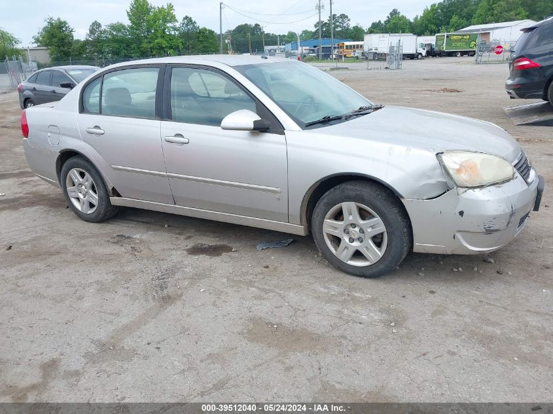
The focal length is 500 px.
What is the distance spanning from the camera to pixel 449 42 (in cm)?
6141

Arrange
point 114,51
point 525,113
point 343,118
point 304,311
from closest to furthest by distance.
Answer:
point 304,311
point 343,118
point 525,113
point 114,51

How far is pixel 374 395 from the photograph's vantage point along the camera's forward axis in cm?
256

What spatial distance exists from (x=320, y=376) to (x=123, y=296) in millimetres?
1733

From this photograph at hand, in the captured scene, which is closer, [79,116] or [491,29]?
[79,116]

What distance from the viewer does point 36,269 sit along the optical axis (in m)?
4.29

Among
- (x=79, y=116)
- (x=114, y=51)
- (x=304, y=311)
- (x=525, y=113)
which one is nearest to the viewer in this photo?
(x=304, y=311)

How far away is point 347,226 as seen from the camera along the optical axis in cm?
377

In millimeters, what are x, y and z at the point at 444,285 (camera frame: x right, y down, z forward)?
(1235, 577, 3668)

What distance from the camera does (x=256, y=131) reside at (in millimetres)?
3949

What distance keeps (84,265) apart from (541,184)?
3810mm

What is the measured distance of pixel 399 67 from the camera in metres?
36.9

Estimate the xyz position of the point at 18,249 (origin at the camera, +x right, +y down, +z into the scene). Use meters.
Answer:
(-2.47, 0.41, 4.79)

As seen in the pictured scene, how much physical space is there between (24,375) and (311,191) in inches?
88.8

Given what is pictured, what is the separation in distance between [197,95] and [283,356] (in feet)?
8.22

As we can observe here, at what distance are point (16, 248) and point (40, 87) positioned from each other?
36.1 ft

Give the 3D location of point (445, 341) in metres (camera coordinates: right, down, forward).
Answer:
(1.01, 0.80, 2.98)

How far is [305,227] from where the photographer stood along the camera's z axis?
4039mm

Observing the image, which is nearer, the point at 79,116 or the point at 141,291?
the point at 141,291

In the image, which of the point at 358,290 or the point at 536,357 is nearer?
the point at 536,357

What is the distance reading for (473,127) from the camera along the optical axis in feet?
13.6

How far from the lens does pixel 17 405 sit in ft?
8.56

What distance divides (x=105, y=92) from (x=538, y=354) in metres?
4.38
